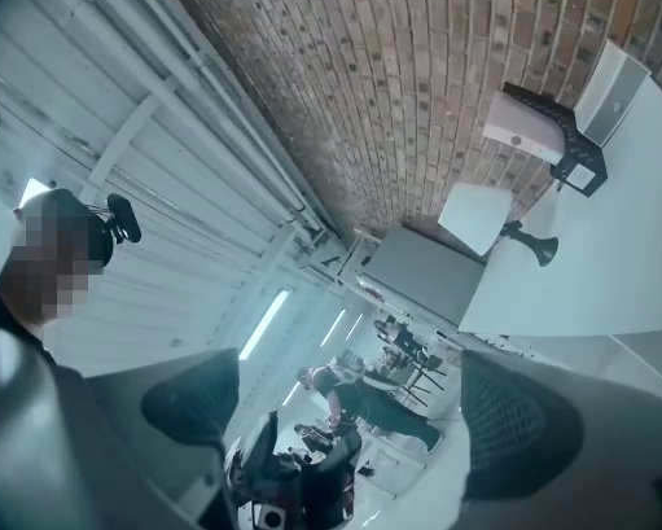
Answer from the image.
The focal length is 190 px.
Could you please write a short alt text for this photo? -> A tilted wide-angle view of an indoor workspace with a brick wall, a white ceiling and people among equipment.
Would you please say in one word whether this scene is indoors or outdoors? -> Indoors
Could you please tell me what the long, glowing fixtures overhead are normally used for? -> They are normally used to light up a room.
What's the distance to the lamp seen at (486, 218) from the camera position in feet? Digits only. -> 1.4
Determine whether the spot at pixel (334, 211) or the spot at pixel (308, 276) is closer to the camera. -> spot at pixel (334, 211)
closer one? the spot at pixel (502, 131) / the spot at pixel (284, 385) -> spot at pixel (502, 131)
